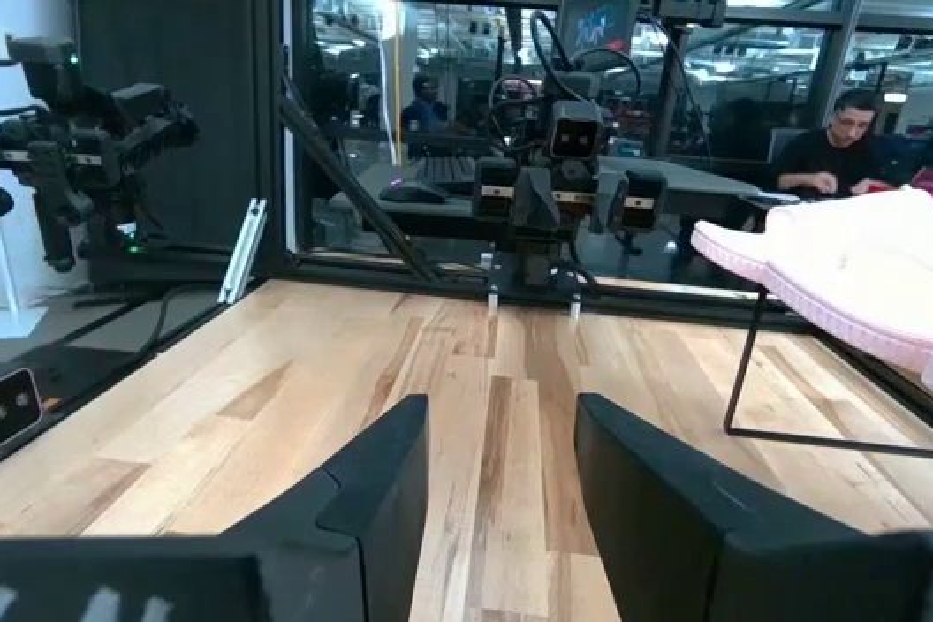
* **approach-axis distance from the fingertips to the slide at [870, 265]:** 176 millimetres
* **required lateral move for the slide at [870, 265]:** right
